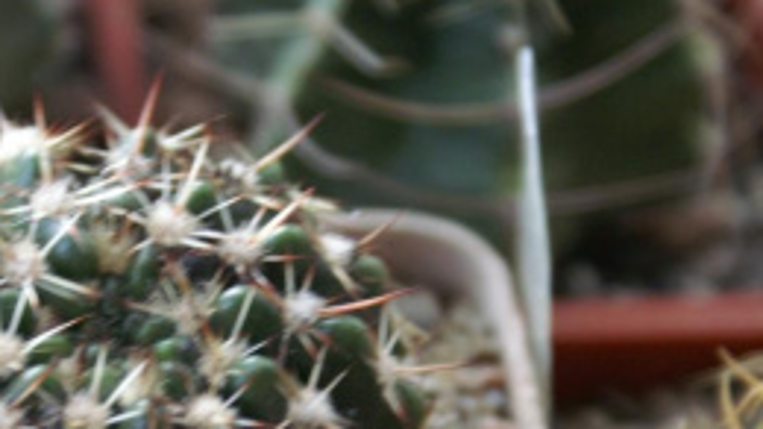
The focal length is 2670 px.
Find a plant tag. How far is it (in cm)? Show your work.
Location: (532, 224)
Edge pixels: (523, 48), (550, 401)
Size in the image = √((550 - 523)² + (401 - 48)²) = 354 px
Real size ≈ 3.3 cm
Depth = focal length · real size / size in the image = 2670 · 3.3 / 354 = 24.9 cm
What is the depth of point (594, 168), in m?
0.287
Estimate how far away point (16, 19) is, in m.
0.281
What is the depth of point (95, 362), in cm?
20.9
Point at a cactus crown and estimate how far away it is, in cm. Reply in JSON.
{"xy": [107, 418], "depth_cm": 20.5}
